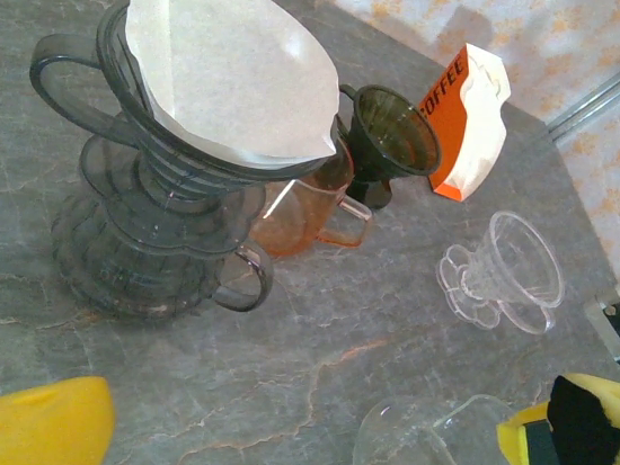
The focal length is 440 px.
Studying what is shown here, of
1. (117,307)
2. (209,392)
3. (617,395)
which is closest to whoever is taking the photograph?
(617,395)

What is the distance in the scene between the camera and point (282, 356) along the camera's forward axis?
0.334m

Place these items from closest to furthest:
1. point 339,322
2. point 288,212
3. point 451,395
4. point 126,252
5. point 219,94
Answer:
1. point 219,94
2. point 126,252
3. point 288,212
4. point 339,322
5. point 451,395

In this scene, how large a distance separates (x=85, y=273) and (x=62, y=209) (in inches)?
1.84

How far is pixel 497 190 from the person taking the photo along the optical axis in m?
0.644

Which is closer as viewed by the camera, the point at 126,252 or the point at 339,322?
the point at 126,252

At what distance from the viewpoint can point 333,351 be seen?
35.9 centimetres

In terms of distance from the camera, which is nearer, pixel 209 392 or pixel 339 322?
pixel 209 392

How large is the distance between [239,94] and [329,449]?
259 millimetres

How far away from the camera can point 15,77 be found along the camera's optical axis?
0.331 meters

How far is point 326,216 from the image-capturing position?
1.175 ft

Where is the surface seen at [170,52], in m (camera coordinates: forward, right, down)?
(0.162, -0.051, -0.066)

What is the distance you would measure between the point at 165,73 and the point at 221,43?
0.037 m

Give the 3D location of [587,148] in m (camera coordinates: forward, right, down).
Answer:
(0.869, 0.559, -0.170)

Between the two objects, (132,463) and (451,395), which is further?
(451,395)

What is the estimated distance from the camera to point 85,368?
0.864 feet

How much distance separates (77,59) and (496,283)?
38.1 centimetres

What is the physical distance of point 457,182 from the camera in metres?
0.541

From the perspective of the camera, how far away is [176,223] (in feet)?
0.746

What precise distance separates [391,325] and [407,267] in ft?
0.248

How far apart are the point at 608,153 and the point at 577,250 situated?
0.272 m

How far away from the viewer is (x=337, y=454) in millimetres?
318

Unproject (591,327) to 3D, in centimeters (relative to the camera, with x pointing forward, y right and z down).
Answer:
(59.7, 39.0, 13.1)
